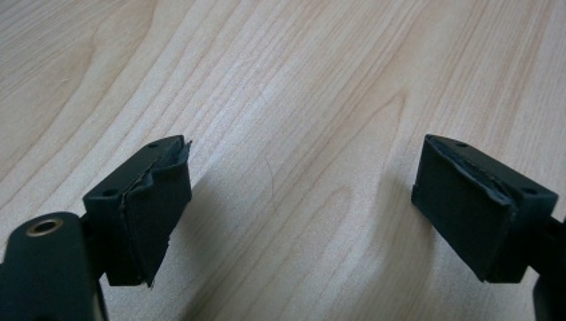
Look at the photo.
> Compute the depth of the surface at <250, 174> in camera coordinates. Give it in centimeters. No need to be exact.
Roughly 11cm from the viewpoint.
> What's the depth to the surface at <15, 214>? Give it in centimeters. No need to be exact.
Roughly 10cm from the viewpoint.
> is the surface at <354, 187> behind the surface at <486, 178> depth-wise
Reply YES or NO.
YES.
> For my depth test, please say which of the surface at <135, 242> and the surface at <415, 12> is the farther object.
The more distant is the surface at <415, 12>.
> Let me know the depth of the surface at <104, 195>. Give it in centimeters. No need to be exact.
6cm from the camera.
